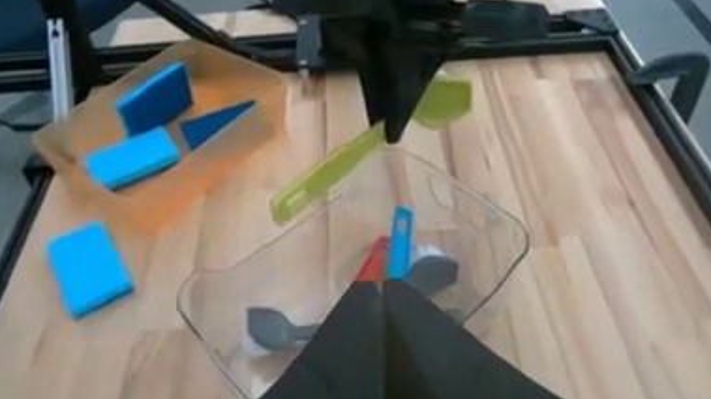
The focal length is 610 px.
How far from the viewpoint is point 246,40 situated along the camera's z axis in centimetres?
89.1

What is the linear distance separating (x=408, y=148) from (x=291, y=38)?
276 mm

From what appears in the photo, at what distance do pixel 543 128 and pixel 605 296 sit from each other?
0.808 ft

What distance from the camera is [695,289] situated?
22.70 inches

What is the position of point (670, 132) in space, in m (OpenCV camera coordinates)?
(0.359, -0.077, 0.713)

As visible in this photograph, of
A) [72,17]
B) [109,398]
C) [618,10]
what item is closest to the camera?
[109,398]

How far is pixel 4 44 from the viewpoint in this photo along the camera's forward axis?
1596 millimetres

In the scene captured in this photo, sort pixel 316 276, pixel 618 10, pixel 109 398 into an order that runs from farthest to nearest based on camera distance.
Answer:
pixel 618 10 > pixel 316 276 > pixel 109 398

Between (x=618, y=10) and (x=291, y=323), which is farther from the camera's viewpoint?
(x=618, y=10)

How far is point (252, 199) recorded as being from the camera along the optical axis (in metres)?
0.681

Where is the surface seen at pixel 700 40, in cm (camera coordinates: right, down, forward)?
(129.5, -60.0, 235.4)

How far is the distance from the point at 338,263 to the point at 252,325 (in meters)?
0.128

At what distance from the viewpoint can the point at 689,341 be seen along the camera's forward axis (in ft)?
1.769

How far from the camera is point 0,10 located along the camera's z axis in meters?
1.732

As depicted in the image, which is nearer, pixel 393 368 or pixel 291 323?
pixel 393 368

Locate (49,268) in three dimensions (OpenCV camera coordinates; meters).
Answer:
(-0.321, 0.073, 0.620)

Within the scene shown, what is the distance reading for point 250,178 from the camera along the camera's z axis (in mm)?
703

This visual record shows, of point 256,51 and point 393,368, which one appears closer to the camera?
point 393,368

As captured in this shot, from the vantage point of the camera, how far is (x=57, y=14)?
766 millimetres

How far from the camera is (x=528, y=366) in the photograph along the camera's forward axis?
0.528 m

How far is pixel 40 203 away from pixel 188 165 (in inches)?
7.82

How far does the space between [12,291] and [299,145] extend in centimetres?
35.4

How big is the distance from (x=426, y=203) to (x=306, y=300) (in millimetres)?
175
